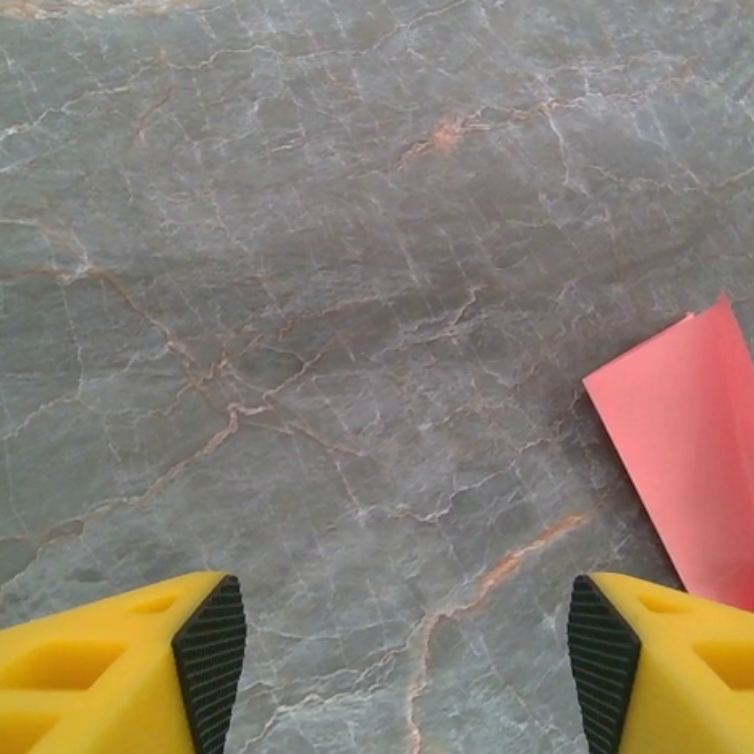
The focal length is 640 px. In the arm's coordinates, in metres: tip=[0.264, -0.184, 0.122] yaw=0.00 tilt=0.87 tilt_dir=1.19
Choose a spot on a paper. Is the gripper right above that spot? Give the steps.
Paper: at (724, 486)
Where the gripper would land: (260, 598)
Gap right in the picture: about 0.187 m
Gap up in the picture: about 0.042 m
Picture right, in the arm's axes = (cos(yaw), sin(yaw)) = (cos(0.00), sin(0.00)) = (1.000, 0.000)
Picture up, in the arm's axes = (-sin(yaw), cos(yaw)) = (0.000, 1.000)
Move = gap right * picture right + gap up * picture up = 0.187 * (1.000, 0.000) + 0.042 * (0.000, 1.000) = (0.187, 0.042) m
Goal = tip + move = (0.264, -0.184) + (0.187, 0.042) = (0.451, -0.142) m
Length of the move = sqrt(0.187^2 + 0.042^2) = 0.192 m
Lined up (within 0.02 m)? 0.192 >= 0.02, so no
